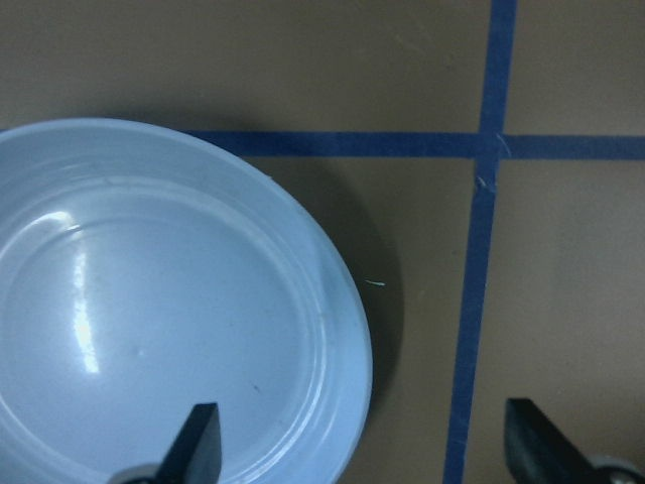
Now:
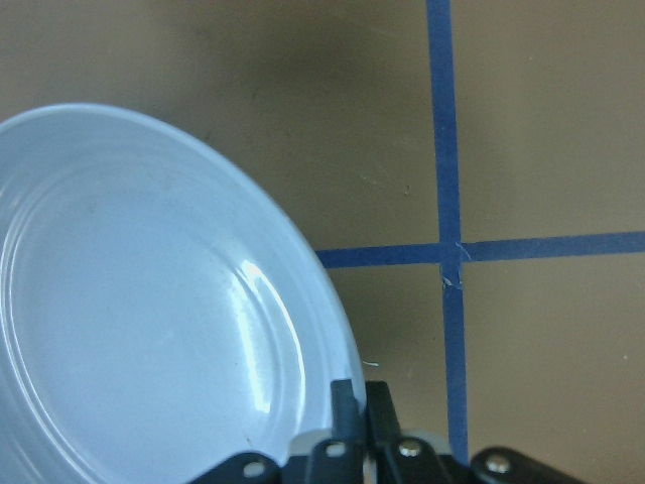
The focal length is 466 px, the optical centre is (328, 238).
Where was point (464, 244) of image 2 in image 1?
[505, 137]
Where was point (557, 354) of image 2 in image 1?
[586, 276]
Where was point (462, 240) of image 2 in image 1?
[504, 131]
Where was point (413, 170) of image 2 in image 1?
[461, 37]
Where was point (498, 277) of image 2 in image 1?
[537, 181]
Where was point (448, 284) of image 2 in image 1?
[481, 186]
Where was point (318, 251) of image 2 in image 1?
[330, 133]
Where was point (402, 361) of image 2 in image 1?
[414, 279]
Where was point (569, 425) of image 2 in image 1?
[586, 358]
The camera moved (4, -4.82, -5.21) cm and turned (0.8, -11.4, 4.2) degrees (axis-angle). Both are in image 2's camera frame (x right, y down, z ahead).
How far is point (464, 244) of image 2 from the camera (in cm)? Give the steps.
In image 1: (505, 137)
Lens distortion: small
Without the rotation = (505, 137) rotated by (-0.8, 11.4, -4.2) degrees = (612, 116)
Shift in x = 612 - 464 = 148 px
Pixels from centre = 612 - 328 = 284 px
Depth = (focal length * move right - pixels from centre * move ahead) / shift = (466 * 4 - 284 * (-5.21)) / 148 = (1864 - (-1479.64)) / 148 = 3343.64 / 148 = 22.6 cm
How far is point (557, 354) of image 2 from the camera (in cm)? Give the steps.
In image 1: (586, 276)
Lens distortion: small
Without the rotation = (586, 276) rotated by (-0.8, 11.4, -4.2) degrees = (727, 263)
Shift in x = 727 - 557 = 170 px
Pixels from centre = 727 - 328 = 399 px
Depth = (focal length * move right - pixels from centre * move ahead) / shift = (466 * 4 - 399 * (-5.21)) / 170 = (1864 - (-2078.79)) / 170 = 3942.79 / 170 = 23.2 cm
